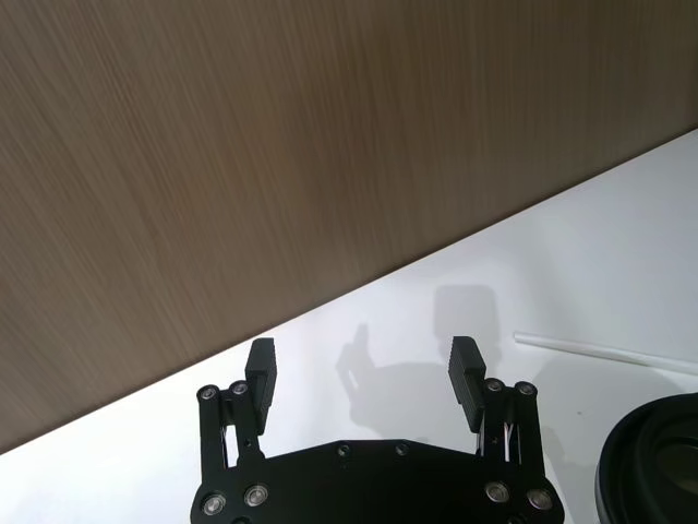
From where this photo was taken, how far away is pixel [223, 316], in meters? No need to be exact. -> around 0.39 m
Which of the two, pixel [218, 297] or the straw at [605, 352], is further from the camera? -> pixel [218, 297]
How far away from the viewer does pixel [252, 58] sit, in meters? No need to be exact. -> around 0.31 m
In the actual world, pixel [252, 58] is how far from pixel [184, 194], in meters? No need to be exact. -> around 0.11 m
